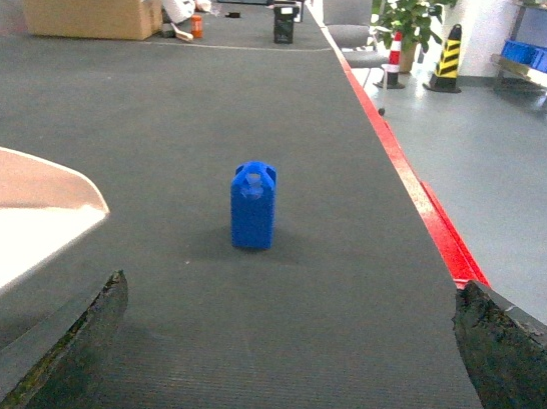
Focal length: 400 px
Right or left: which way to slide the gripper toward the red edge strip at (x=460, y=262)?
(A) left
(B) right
B
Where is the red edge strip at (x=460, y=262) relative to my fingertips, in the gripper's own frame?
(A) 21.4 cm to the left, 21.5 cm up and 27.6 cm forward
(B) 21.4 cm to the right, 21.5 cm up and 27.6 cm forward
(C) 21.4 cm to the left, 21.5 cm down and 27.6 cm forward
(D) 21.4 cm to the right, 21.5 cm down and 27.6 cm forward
D
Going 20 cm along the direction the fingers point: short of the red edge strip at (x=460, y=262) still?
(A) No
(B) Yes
B
